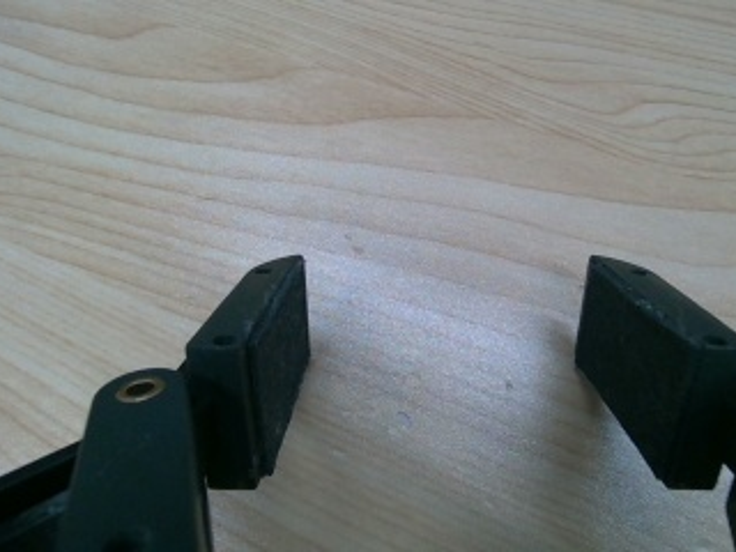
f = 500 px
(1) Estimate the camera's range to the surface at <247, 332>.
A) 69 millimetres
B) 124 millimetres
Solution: A) 69 millimetres
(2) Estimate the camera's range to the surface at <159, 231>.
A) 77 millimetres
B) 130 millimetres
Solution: B) 130 millimetres
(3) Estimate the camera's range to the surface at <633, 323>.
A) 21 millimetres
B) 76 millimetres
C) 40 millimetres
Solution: B) 76 millimetres
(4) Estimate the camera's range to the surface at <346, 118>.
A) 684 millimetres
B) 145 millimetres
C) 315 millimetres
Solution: B) 145 millimetres
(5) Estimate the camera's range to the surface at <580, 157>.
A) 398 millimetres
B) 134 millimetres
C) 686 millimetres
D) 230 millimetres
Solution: B) 134 millimetres
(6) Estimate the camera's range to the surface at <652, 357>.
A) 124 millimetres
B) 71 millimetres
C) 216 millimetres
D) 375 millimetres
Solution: B) 71 millimetres
